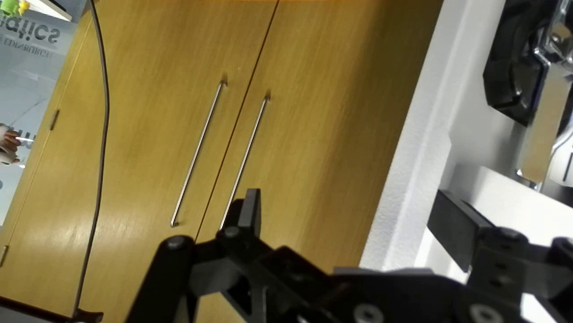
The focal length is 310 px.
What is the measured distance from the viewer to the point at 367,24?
1291mm

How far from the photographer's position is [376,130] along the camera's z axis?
127.3 cm

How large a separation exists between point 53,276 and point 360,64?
5.369ft

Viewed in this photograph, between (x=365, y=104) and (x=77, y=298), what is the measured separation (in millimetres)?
1139

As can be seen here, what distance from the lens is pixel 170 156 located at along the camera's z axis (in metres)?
1.343

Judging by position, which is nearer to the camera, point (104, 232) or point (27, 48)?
point (104, 232)

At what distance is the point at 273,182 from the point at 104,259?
2.681 ft

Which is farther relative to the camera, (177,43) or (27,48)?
(27,48)

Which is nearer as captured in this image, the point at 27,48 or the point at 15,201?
the point at 15,201

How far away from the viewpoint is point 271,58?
1.324 metres

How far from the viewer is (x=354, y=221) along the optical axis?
1260 millimetres

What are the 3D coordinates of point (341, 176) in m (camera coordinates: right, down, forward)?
(0.249, 0.062, 1.272)

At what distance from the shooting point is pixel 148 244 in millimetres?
1327

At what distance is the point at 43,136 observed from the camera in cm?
142.4

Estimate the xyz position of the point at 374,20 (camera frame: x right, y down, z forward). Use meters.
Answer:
(0.389, -0.591, 1.289)

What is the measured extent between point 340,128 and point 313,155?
0.163 metres

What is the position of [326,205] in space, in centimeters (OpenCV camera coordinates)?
(18.3, 18.3, 127.0)

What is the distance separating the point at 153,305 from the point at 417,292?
0.070m

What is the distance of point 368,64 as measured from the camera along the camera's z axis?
1285mm

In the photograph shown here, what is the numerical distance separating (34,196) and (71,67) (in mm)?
617

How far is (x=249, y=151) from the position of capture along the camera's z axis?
1.307 m
